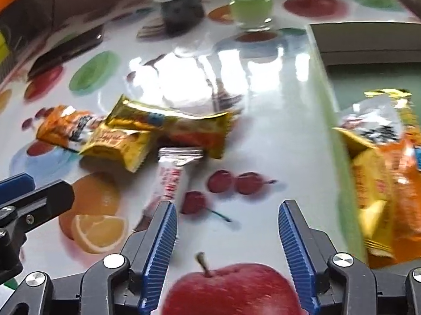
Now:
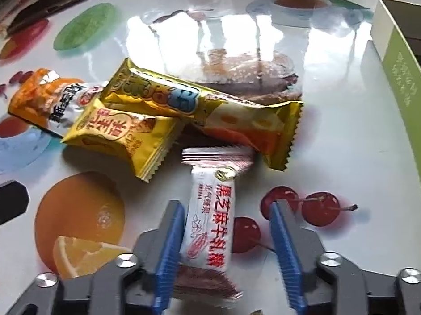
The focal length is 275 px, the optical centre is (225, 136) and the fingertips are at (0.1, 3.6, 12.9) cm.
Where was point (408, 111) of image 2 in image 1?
[326, 110]
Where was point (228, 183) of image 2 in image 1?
[180, 168]
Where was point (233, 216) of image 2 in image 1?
[184, 189]
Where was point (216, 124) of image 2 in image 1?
[176, 132]
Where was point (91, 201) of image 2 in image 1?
[98, 190]
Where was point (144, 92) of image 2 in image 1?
[132, 116]
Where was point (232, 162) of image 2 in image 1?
[188, 156]
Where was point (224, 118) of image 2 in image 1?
[180, 128]
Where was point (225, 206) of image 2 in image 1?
[175, 181]
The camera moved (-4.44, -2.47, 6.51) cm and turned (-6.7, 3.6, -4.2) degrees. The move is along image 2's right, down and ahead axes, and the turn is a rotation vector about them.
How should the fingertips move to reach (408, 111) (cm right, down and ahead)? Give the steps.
Match in image 1: (326, 110)
Lens distortion: too large to triangulate
Depth: about 14.0 cm
Right of the camera: about 11.2 cm
Down from the camera: about -1.5 cm
Offset = (right, down, depth) - fingertips = (11.2, -1.5, 14.0) - (0.1, 3.6, 12.9) = (11.1, -5.1, 1.1) cm
Between the fingers? no
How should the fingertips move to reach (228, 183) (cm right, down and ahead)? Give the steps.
Match in image 1: (180, 168)
Lens distortion: small
With the camera's turn undone = (180, 168) rotated by (6.7, -3.6, 4.2) degrees = (161, 132)
Disparity in x = 161 - 228 = -67 px
Pixels from centre = 161 - 225 = -64 px
Depth = (focal length * move right - pixels from centre * move ahead) / disparity = (275 * (-4.44) - (-64) * 6.51) / (-67) = (-1221 - (-416.64)) / (-67) = -804.36 / (-67) = 12.0 cm
Right of the camera = (x - centre x) * depth / focal length = (228 - 225) * 12.0 / 275 = 0.1 cm
Down from the camera = (y - centre y) * depth / focal length = (183 - 136) * 12.0 / 275 = 2.1 cm
Offset = (right, down, depth) - fingertips = (0.1, 2.1, 12.0) - (0.1, 3.6, 12.9) = (0.0, -1.5, -0.9) cm
Between the fingers? maybe
